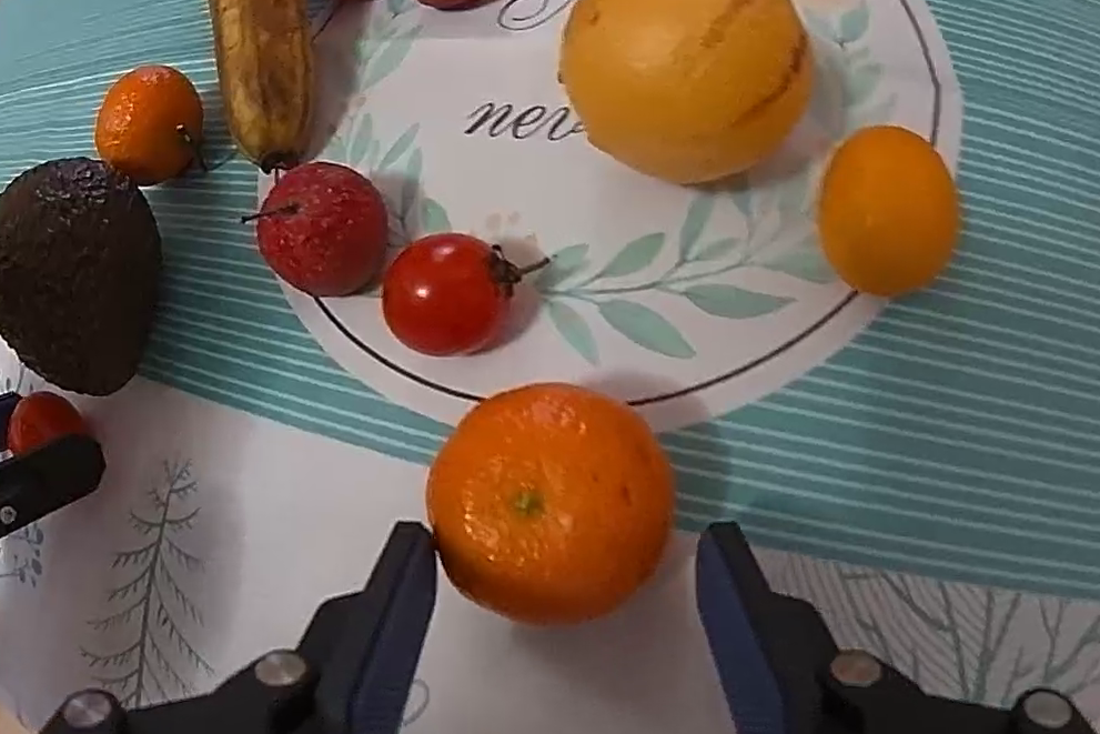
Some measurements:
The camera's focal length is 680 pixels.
Scanning sideways across the image, starting from which edge, right or left, would the dark avocado turn up sooner? Return JSON.
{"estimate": "left"}
If the dark avocado and the orange at (553, 486) swapped places, on which side of the orange at (553, 486) would the dark avocado then be in the image, left or right? Return JSON.
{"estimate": "right"}
